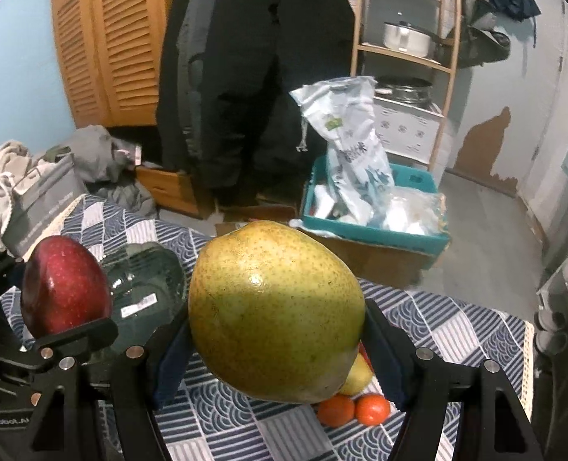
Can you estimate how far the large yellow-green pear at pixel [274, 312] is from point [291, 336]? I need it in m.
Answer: 0.009 m.
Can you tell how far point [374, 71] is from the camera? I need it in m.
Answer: 0.761 m.
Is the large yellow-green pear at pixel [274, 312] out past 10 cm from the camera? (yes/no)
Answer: No.
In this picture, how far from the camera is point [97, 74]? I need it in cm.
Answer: 64.1 cm.
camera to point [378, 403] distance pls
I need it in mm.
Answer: 244 mm.
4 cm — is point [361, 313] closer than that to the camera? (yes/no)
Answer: No.
